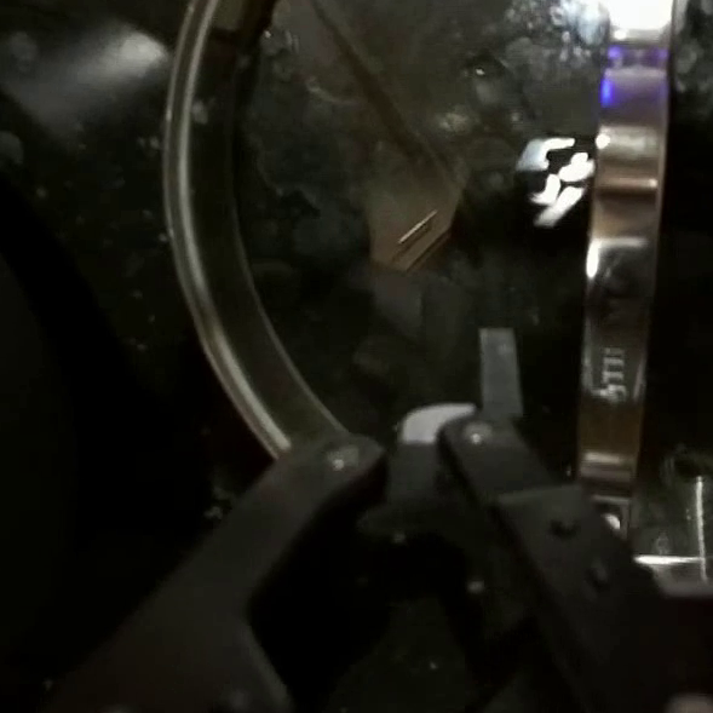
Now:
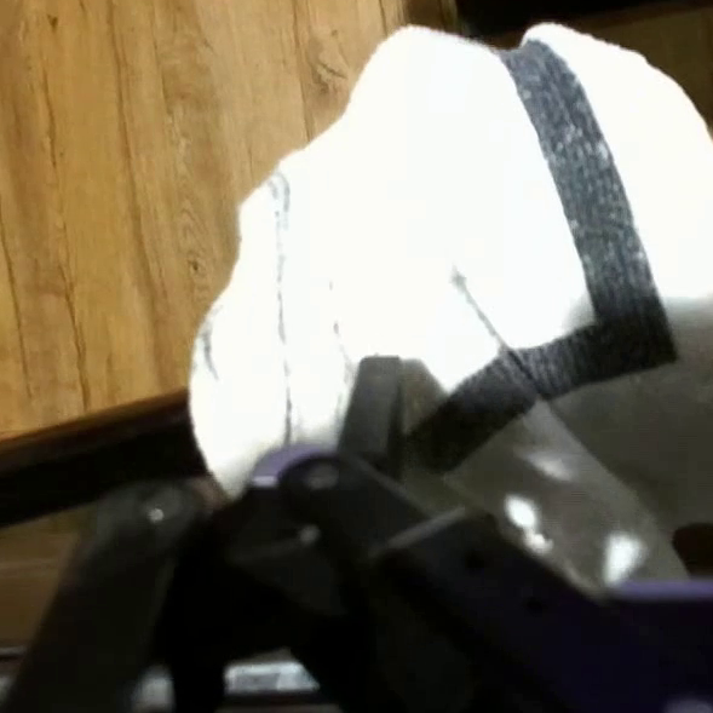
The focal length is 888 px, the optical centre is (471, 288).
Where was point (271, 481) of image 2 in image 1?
on the gripper
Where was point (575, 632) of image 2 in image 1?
on the gripper
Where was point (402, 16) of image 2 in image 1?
out of view
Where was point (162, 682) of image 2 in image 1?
on the gripper
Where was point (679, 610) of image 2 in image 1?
on the gripper
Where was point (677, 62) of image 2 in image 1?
out of view
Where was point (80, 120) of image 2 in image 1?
out of view
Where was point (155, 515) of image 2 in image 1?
on the gripper
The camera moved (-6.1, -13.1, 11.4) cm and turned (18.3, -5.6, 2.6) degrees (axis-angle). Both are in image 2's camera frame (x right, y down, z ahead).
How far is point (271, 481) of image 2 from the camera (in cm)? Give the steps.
In image 1: it moves with the camera, so can't triangulate
Depth by eye ~ 11.5 cm
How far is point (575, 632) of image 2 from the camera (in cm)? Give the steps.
In image 1: it moves with the camera, so can't triangulate
Depth by eye ~ 8.1 cm
